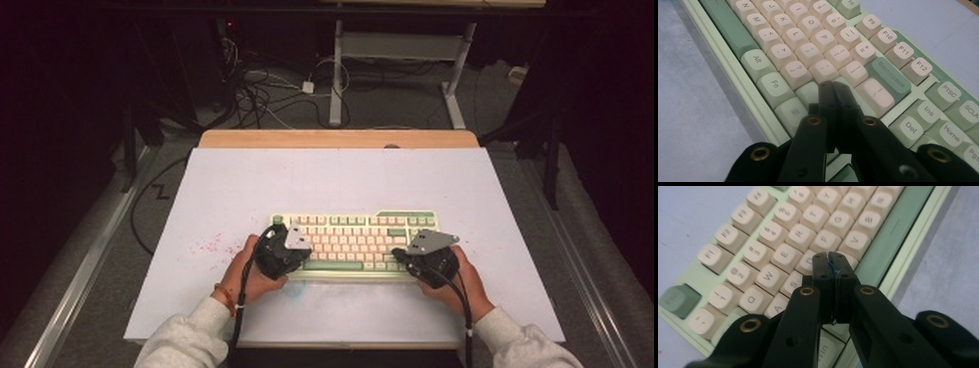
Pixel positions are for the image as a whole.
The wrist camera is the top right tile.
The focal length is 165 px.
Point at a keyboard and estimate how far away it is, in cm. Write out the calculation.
Pixel: (802, 34)
Edge pixels: (718, 60), (968, 92)
Size in the image = sqrt((968 - 718)**2 + (92 - 60)**2) = 252 px
Physical size ~ 20.1 cm
Depth = focal length * physical size / size in the image = 165 * 20.1 / 252 = 13.2 cm
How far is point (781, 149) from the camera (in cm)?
6.2
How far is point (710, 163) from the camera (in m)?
0.10
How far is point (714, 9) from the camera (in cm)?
13.1
